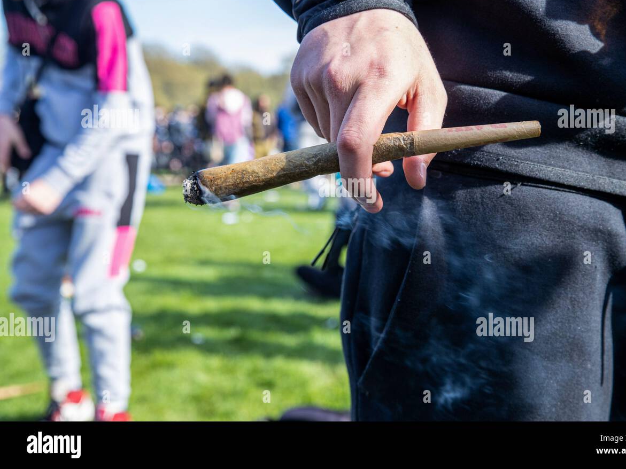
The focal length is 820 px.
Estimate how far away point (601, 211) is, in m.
1.48
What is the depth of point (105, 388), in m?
2.76
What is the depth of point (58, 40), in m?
2.70
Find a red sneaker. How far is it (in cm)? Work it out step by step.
Location: (71, 408)
Opposite edges: (46, 413), (93, 403)
Apparent size = sqrt((93 - 46)**2 + (413 - 403)**2) = 48 px
Real size ~ 17.0 cm
Distance from the camera = focal length * real size / apparent size = 820 * 17.0 / 48 = 290.4 cm
